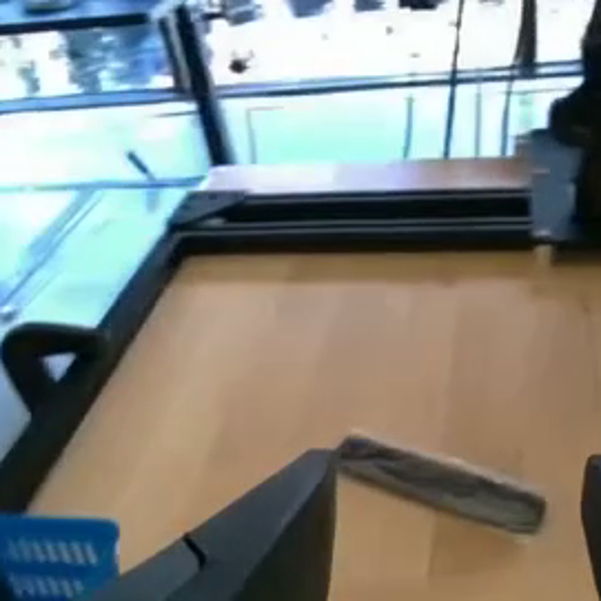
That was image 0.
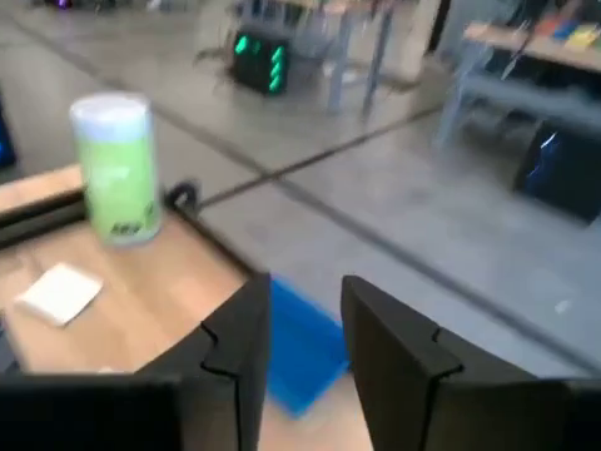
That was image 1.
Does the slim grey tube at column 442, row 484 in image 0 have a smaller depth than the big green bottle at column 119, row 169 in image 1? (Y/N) Y
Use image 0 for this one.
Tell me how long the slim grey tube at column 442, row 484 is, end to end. 12.7 cm
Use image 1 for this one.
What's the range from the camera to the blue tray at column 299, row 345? 52.3 cm
